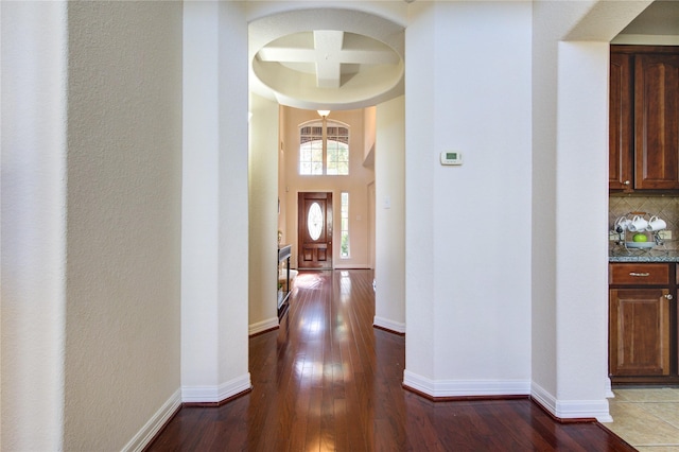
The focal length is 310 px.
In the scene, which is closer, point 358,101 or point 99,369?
point 99,369

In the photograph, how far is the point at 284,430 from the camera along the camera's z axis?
1563mm

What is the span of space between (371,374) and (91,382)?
1617mm

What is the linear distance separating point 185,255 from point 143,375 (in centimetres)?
65

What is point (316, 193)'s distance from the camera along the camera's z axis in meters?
8.19

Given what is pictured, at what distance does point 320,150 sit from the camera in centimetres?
832

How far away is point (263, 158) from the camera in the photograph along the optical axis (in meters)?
3.15

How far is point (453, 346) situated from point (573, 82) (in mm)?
1660

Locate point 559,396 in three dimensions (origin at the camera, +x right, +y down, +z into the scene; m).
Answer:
(1.21, 0.94, 1.68)

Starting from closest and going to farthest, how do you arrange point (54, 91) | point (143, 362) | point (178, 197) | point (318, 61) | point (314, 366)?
point (54, 91) < point (143, 362) < point (178, 197) < point (314, 366) < point (318, 61)

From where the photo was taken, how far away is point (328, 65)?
2.77 metres

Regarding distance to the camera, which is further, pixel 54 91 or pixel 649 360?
pixel 649 360

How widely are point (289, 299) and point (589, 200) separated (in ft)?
12.2

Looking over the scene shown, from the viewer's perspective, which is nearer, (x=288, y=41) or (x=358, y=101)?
(x=288, y=41)

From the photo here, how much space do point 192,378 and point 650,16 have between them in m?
3.81

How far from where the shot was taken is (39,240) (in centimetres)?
104

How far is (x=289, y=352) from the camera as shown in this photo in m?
2.55

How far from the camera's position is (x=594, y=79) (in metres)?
1.69

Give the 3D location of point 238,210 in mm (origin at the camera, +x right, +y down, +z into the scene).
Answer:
(-643, -98, 1936)

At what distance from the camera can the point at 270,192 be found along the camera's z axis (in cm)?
320

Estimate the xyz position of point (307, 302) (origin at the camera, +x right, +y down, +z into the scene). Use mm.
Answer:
(-455, 1083, 4293)

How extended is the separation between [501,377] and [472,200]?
1117 mm

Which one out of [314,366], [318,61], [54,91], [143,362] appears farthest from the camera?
[318,61]
